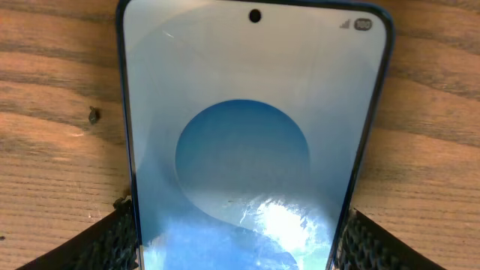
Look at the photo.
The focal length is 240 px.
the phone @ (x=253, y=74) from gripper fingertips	5.8cm
